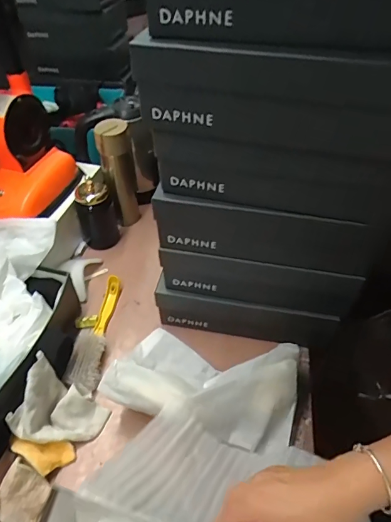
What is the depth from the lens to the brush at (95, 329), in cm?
74.4
